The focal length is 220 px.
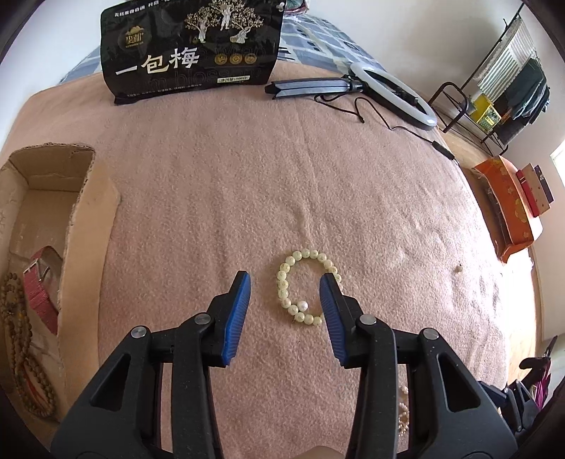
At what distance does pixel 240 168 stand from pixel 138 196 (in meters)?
0.100

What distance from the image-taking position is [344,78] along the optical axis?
32.0cm

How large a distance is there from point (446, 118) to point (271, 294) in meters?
2.235

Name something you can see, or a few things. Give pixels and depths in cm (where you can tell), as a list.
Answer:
- red strap (38,292)
- orange box (505,204)
- cream bead bracelet (289,278)
- black snack bag (190,49): 18.8 cm
- cardboard box (88,225)

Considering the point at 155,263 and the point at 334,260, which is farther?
the point at 334,260

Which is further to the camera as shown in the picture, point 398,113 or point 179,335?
point 398,113

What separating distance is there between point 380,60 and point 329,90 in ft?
5.126

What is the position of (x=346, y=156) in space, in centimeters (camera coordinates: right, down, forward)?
(7.8, -8.1, 25.2)

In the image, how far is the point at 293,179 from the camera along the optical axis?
8.35 inches

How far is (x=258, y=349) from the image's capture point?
0.138 meters

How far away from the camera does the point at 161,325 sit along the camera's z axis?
12.6 cm

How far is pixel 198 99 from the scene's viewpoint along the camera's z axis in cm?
23.6

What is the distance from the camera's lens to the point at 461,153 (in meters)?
1.240

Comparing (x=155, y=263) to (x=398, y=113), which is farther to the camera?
(x=398, y=113)

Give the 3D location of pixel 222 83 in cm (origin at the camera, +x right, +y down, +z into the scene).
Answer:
(-8.5, -19.3, 25.0)

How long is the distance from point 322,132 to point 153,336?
27.2cm

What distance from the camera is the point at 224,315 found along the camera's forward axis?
0.263ft

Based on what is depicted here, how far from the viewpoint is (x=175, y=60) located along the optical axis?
19.3 centimetres
